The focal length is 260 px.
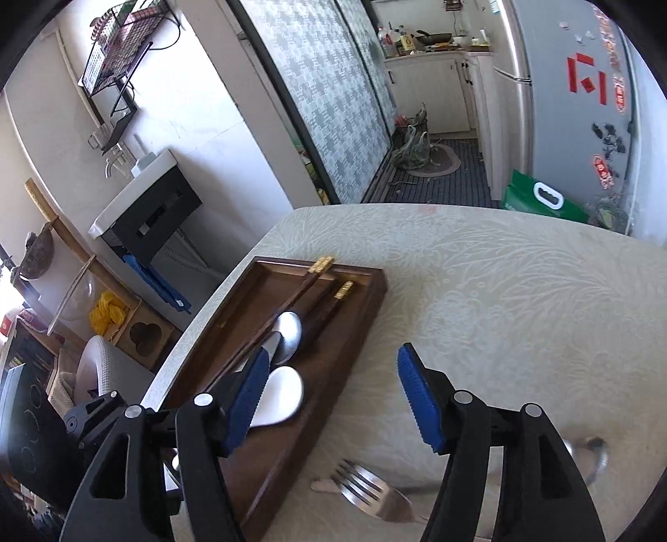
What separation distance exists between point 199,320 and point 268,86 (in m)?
0.696

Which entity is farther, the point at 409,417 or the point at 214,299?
the point at 214,299

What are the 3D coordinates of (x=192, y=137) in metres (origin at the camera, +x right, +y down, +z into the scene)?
(-0.413, -0.423, 0.584)

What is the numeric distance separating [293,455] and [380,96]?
181.5 centimetres

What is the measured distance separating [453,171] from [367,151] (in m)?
0.551

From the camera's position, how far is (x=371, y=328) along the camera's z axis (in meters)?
0.227

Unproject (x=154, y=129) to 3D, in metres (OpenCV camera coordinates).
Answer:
(-0.602, -0.510, 0.590)

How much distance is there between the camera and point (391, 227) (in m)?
0.308

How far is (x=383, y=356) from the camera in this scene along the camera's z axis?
0.205 m

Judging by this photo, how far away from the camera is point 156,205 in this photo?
0.682 metres

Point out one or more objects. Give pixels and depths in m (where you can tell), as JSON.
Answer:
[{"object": "brown wooden tray", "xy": [359, 292]}, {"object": "table", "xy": [500, 292], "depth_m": 0.196}, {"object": "metal spoon", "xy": [288, 334], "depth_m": 0.218}, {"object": "wash basin", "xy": [142, 184], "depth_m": 0.608}]

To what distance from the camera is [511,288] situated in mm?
194

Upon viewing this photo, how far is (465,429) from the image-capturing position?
0.192ft

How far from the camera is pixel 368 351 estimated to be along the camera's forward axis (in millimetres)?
213

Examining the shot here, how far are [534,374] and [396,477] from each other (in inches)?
5.02

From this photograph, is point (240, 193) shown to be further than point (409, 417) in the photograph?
Yes

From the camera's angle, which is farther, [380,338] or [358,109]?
[358,109]

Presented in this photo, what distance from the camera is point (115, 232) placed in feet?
1.864
